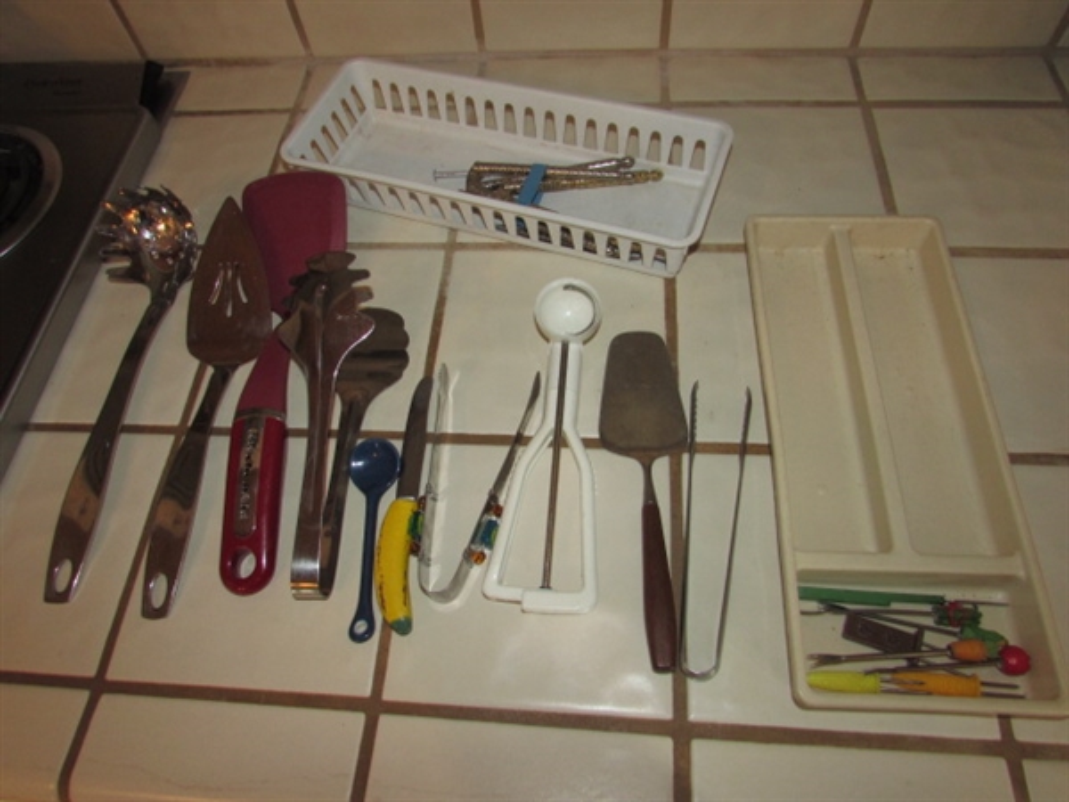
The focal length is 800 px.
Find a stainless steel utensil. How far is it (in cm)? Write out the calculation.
Location: (220, 348)
Opposite edges: (152, 615), (237, 205)
Apparent size = √((237 − 152)² + (615 − 205)²) = 419 px
Real size ≈ 27.2 cm
Depth = focal length × real size / apparent size = 800 × 27.2 / 419 = 51.9 cm
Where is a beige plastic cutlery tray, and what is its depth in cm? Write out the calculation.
Location: (889, 446)
Opposite edges: (818, 218), (971, 710)
Apparent size = √((971 − 818)² + (710 − 218)²) = 515 px
Real size ≈ 30.7 cm
Depth = focal length × real size / apparent size = 800 × 30.7 / 515 = 47.7 cm
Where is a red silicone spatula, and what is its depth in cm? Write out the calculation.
Location: (262, 398)
Opposite edges: (241, 594), (301, 173)
Apparent size = √((301 − 241)² + (594 − 173)²) = 425 px
Real size ≈ 25.6 cm
Depth = focal length × real size / apparent size = 800 × 25.6 / 425 = 48.2 cm
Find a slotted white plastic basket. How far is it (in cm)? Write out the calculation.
Location: (524, 130)
Opposite edges: (300, 123), (709, 198)
Apparent size = √((709 − 300)² + (198 − 123)²) = 416 px
Real size ≈ 30.5 cm
Depth = focal length × real size / apparent size = 800 × 30.5 / 416 = 58.7 cm
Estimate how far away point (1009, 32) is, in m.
0.602
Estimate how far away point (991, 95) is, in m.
0.600
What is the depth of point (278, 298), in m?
0.535
